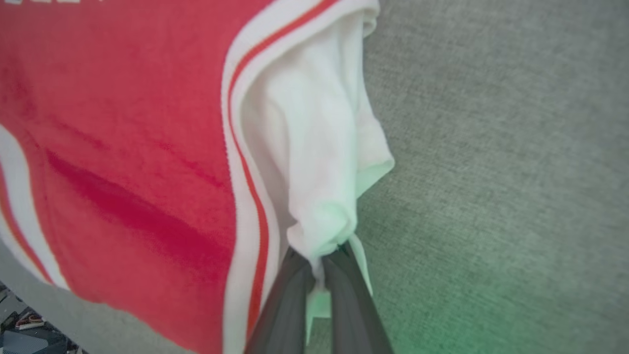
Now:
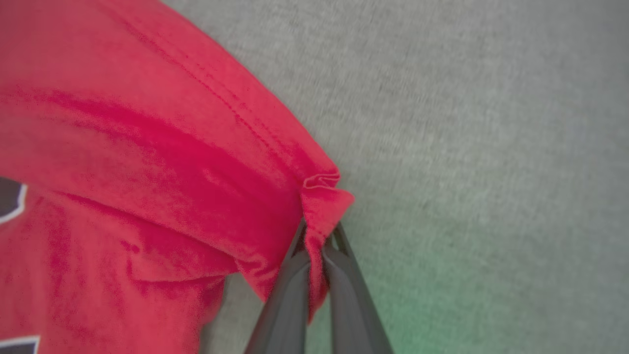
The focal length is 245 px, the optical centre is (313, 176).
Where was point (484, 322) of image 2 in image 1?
out of view
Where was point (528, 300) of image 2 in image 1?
out of view
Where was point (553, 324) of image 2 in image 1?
out of view
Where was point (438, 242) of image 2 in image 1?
out of view
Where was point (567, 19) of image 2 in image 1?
out of view
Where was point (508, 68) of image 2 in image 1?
out of view
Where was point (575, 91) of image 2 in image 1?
out of view
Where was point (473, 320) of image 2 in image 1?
out of view
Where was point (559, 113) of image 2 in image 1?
out of view
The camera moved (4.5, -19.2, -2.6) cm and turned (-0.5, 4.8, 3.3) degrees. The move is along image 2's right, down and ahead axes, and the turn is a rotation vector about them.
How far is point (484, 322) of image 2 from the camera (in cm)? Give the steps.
Same point in image 1: out of view, so can't triangulate
Depth ≈ 10.5 cm
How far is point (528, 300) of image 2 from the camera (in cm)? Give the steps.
Same point in image 1: out of view, so can't triangulate
Depth ≈ 10.6 cm
